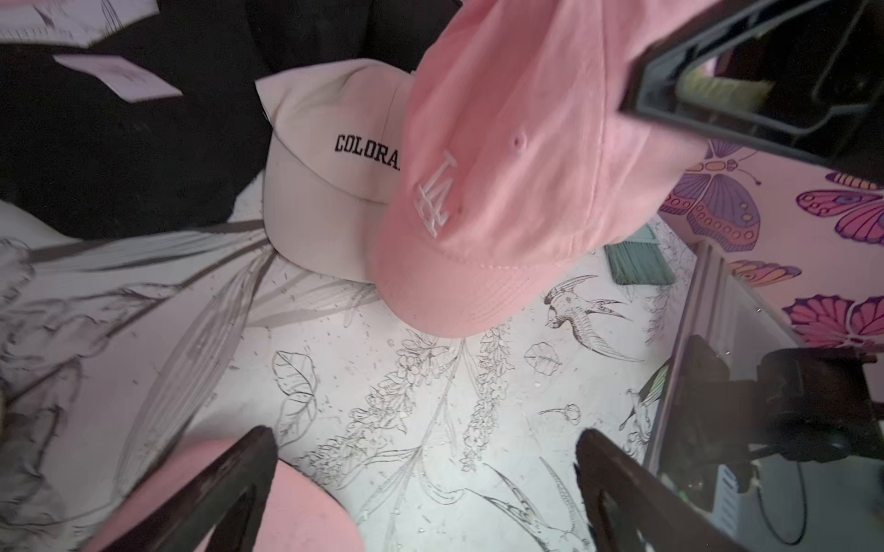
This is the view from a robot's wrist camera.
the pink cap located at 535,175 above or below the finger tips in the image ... above
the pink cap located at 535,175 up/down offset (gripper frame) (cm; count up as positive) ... 6
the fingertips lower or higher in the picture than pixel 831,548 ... higher
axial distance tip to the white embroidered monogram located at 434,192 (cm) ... 8
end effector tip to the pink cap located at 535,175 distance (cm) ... 10
